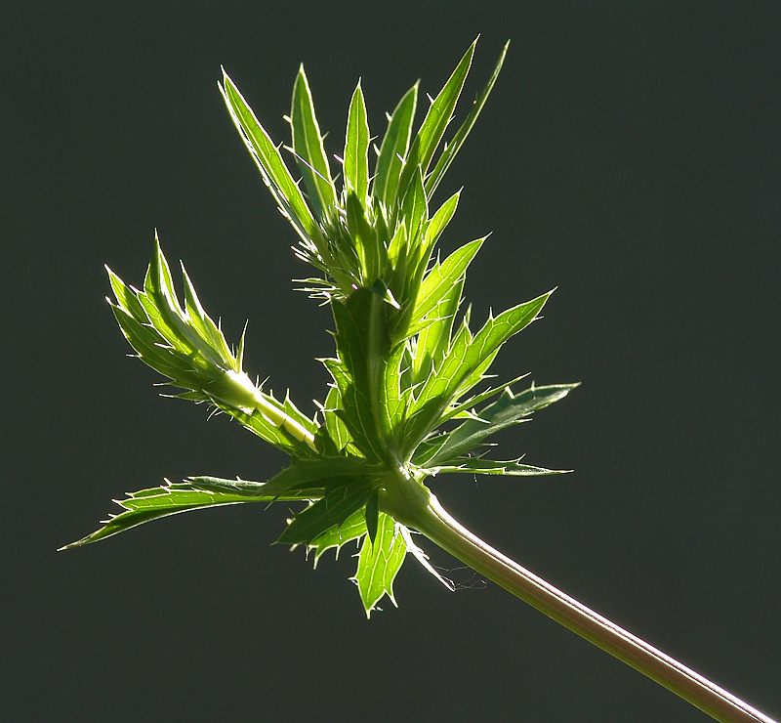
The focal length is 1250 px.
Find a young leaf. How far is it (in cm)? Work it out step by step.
Pixel: (162, 506)
Edges: (62, 547), (271, 498)
Span in pixels = sqrt((271 - 62)^2 + (547 - 498)^2) = 215 px
Actual span: about 3.3 cm
Depth = focal length * actual span / span in pixels = 1250 * 3.3 / 215 = 19.2 cm
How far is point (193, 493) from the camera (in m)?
0.191
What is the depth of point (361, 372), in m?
0.185
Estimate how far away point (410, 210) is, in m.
0.177
